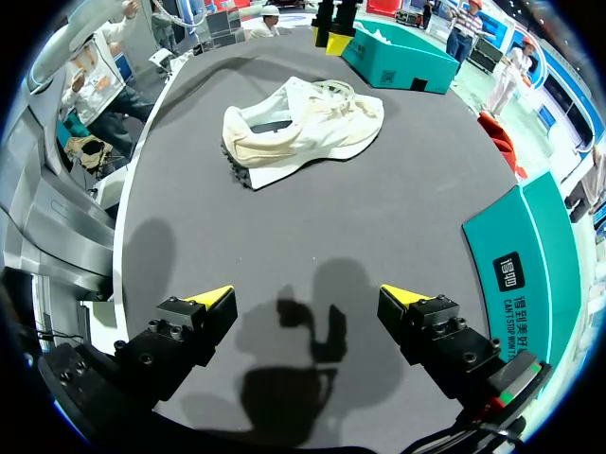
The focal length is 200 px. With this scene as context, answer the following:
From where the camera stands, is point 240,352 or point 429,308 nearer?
point 429,308

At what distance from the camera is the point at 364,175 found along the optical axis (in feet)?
1.019

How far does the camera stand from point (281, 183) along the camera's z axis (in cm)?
30.4

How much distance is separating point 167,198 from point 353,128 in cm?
34.2

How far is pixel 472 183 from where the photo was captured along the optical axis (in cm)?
31.2

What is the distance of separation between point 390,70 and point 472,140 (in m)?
0.281

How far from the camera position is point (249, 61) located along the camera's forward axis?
511 mm

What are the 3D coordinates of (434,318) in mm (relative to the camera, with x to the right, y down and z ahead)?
(53, 42, 64)

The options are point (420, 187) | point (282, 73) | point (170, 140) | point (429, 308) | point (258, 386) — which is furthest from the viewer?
point (282, 73)

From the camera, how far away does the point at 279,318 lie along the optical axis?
228 millimetres

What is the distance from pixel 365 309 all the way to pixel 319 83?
0.334 m

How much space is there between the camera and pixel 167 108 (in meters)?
0.426

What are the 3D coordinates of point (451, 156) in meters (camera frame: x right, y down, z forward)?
(0.309, -0.132, 0.337)

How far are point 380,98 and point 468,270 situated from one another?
420 millimetres

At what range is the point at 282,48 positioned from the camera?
559 mm

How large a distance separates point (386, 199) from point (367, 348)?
0.219 meters

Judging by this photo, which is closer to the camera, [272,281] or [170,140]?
[272,281]

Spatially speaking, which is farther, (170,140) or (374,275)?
(170,140)

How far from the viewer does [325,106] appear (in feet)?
0.777

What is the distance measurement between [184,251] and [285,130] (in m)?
0.229

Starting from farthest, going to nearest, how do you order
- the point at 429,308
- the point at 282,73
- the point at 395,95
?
the point at 282,73 > the point at 395,95 > the point at 429,308

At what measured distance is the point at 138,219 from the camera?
0.924ft

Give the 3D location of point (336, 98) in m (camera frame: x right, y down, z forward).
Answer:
(0.042, -0.171, 0.251)
